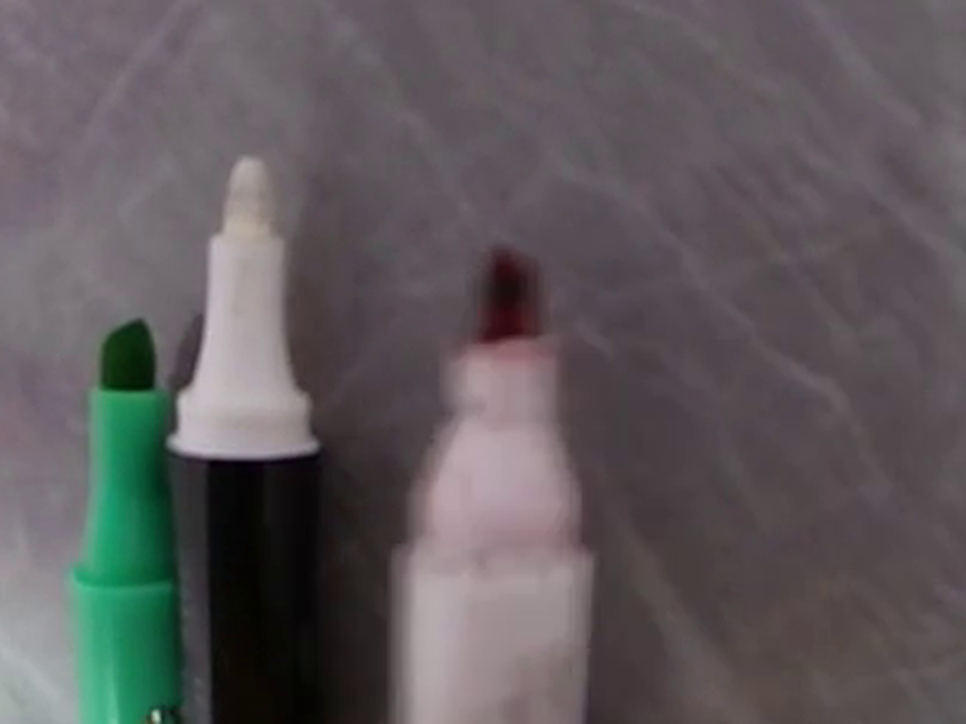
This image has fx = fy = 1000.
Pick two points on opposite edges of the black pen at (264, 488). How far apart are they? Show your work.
True size ≈ 1.5 cm
Edges: (169, 488), (321, 488)
Apparent size = 321 − 169 = 152 px
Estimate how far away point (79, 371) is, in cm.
10.8
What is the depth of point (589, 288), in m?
0.090
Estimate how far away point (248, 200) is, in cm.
9.1
